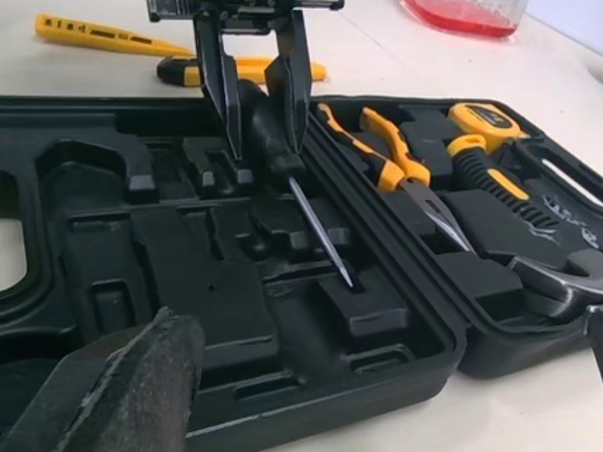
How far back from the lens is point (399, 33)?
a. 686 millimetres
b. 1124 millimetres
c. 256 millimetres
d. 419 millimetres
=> a
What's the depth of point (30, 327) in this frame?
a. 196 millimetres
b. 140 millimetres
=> a
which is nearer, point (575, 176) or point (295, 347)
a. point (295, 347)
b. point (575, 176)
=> a
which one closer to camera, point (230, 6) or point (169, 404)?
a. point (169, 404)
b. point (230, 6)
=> a
